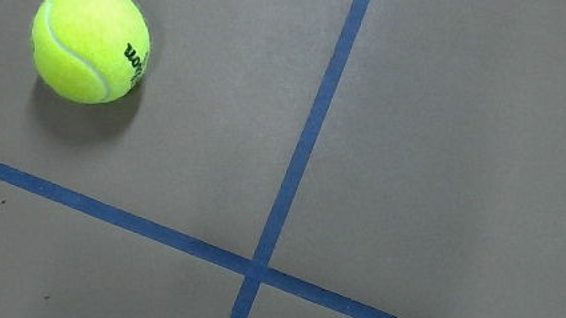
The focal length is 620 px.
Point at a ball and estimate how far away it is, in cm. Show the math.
Pixel: (89, 29)
Opposite edges: (32, 42), (149, 42)
Apparent size = 149 − 32 = 117 px
Real size ≈ 6.4 cm
Depth = focal length × real size ÷ apparent size = 620 × 6.4 ÷ 117 = 33.9 cm
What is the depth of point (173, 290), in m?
0.363
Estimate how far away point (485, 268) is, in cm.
37.1
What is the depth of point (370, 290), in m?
0.366
